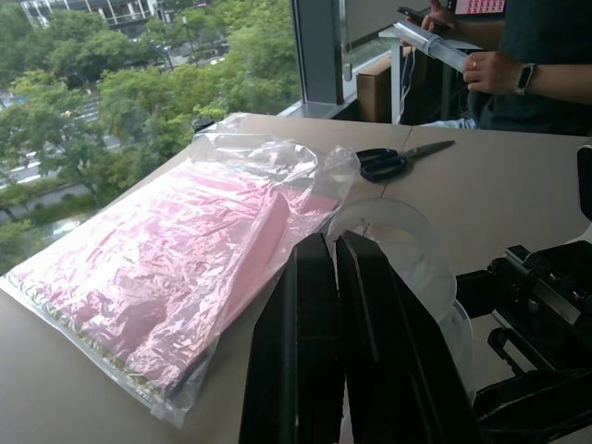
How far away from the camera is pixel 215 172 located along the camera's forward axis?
1.768ft

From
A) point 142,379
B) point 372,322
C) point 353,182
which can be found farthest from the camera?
point 353,182

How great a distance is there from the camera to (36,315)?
380mm

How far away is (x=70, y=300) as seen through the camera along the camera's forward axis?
38.0 cm

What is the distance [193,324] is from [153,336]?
4.0 cm

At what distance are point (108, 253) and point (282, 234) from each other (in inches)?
8.10

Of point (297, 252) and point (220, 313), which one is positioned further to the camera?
point (220, 313)

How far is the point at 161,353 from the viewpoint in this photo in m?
0.322

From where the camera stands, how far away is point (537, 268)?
0.152 meters

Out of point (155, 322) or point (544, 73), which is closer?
point (155, 322)

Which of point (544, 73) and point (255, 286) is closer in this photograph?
point (255, 286)

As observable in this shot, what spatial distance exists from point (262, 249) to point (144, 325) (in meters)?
0.137

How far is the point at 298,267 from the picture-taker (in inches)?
2.99

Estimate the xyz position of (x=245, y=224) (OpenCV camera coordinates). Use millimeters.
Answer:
(-66, -4, 440)

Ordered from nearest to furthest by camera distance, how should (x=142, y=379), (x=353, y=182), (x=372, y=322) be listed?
1. (x=372, y=322)
2. (x=142, y=379)
3. (x=353, y=182)

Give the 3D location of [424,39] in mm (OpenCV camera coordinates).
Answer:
(275, -426, 831)

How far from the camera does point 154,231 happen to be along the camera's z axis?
0.454 metres

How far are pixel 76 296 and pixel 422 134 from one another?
1.754ft

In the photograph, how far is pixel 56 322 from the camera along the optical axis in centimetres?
36.5

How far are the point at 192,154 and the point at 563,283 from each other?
0.529 meters

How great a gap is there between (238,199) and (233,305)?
17.9 centimetres

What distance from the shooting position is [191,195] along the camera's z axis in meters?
0.505

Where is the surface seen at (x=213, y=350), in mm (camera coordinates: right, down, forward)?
(-75, 104, 316)
